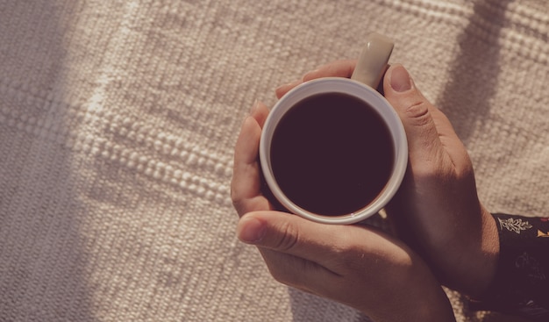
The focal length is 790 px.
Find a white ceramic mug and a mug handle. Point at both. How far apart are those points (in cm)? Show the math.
White ceramic mug: pixel (363, 93), depth ≈ 39.5 cm
Mug handle: pixel (373, 60), depth ≈ 39.5 cm
Difference in the image plane ≈ 1.7 cm
Depth difference = 39.5 - 39.5 = 0.0 cm
Straight-line distance = sqrt(difference in the image plane^2 + depth difference^2) = sqrt(1.7^2 + 0.0^2) = 1.7 cm
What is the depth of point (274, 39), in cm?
48.8
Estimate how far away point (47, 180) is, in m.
0.479
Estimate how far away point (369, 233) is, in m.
0.421
